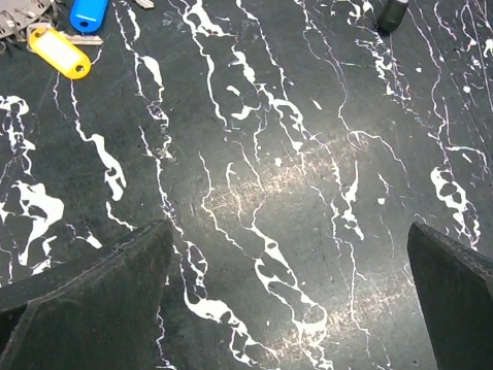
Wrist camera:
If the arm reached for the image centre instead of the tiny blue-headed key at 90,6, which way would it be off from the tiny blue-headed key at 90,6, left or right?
Right.
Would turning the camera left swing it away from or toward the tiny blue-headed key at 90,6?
Toward.
